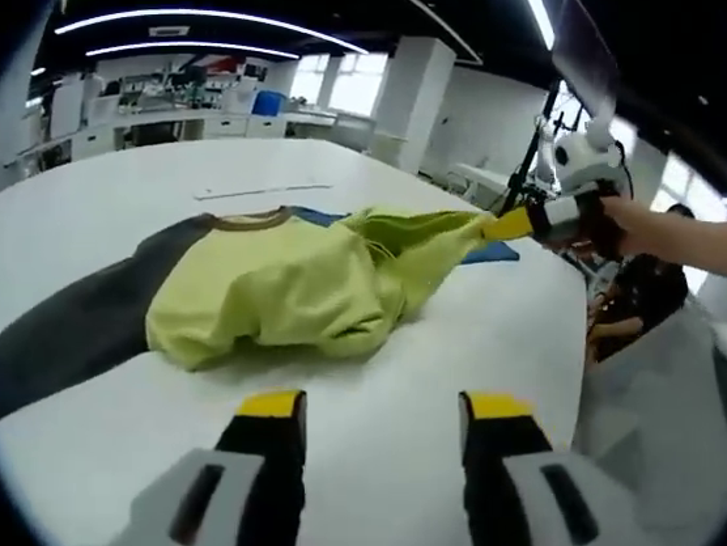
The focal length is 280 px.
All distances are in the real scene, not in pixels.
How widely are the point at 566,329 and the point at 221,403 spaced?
1.444 feet

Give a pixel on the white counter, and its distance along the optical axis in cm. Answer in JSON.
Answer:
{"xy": [382, 456], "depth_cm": 14.8}

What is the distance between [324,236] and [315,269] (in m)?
0.042

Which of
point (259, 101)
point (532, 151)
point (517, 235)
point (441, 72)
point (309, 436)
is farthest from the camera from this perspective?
point (441, 72)

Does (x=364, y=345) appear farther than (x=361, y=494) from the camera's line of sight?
Yes

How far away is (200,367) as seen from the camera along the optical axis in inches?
6.56

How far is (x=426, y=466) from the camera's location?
0.145m

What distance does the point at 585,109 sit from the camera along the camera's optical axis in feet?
1.970

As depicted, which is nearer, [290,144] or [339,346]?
[339,346]

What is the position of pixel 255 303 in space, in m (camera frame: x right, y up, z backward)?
(-0.072, -0.020, -0.174)

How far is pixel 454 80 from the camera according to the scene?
4218 millimetres

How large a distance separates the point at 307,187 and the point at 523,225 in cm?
43.4

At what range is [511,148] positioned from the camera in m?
4.001

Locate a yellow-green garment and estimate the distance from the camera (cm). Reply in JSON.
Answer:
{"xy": [276, 290], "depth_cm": 18.0}

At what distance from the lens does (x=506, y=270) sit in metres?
0.446

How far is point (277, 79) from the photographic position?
578.2 centimetres

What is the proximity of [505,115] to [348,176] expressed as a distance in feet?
15.852

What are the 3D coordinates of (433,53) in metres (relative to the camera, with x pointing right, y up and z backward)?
(1.072, 3.606, -3.338)

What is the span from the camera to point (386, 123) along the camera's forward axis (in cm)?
423.4
